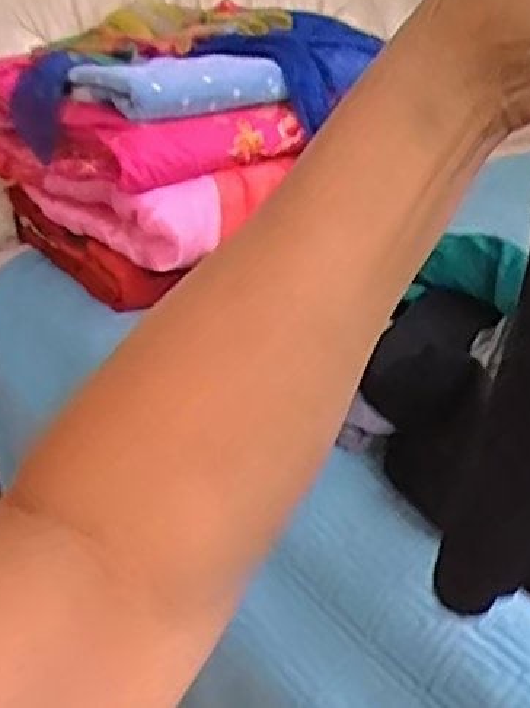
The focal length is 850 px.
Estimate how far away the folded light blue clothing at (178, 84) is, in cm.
113.6
